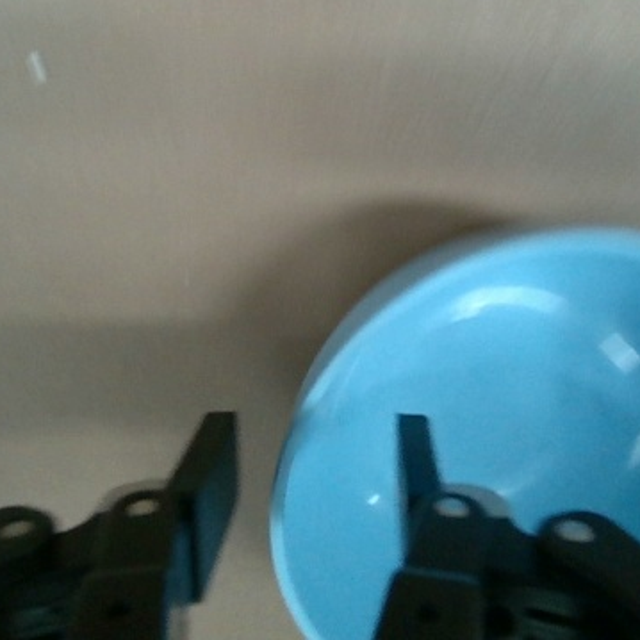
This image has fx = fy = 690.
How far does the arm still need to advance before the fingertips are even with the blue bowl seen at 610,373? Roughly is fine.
approx. 3cm

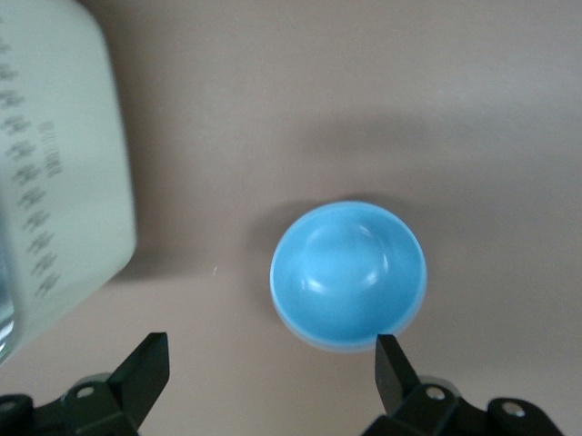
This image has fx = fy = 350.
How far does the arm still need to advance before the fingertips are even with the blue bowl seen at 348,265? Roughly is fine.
approx. 18cm

